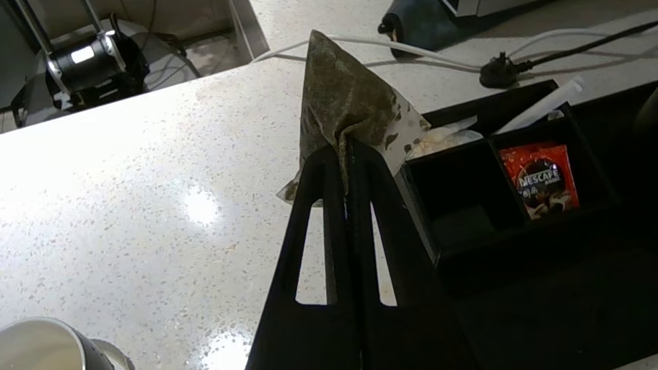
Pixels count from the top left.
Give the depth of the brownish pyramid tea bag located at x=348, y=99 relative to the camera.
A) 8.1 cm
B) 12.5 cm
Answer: B) 12.5 cm
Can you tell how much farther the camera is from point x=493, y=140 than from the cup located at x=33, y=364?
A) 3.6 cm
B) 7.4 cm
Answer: B) 7.4 cm
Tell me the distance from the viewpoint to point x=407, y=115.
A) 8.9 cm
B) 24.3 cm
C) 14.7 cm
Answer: C) 14.7 cm
